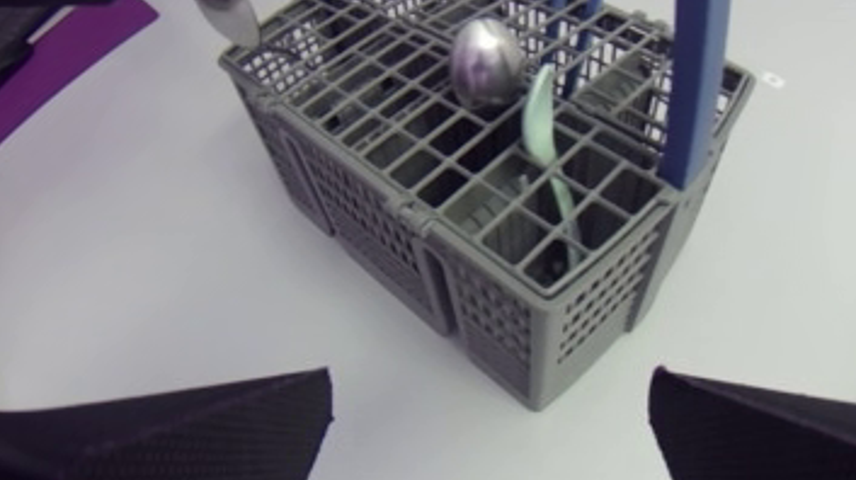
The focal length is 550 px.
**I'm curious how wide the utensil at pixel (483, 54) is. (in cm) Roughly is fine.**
My estimate is 3 centimetres.

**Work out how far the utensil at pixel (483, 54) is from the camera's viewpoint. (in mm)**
189 millimetres or so.

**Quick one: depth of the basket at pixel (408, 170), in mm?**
Looks like 196 millimetres.

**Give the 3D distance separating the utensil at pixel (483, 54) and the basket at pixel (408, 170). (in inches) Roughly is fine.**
Around 2 inches, point to point.

